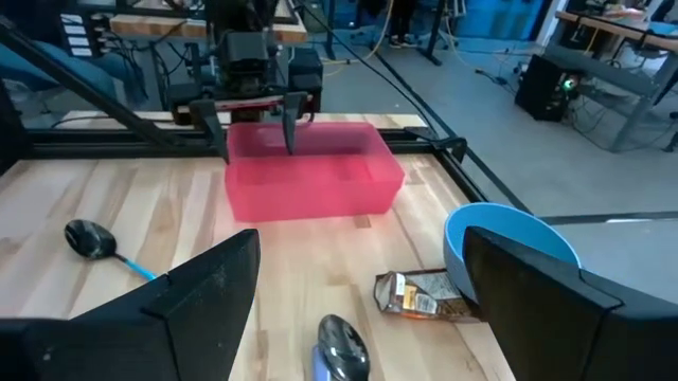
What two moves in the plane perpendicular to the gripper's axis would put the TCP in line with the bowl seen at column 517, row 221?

right 22.2 centimeters, down 14.3 centimeters

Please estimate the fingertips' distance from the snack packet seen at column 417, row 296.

~30.1 centimeters

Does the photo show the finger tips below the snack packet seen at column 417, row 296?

no

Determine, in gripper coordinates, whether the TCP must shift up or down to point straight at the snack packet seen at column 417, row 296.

down

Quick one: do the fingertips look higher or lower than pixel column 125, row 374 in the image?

higher

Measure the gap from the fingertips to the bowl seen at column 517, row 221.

~40.4 centimeters

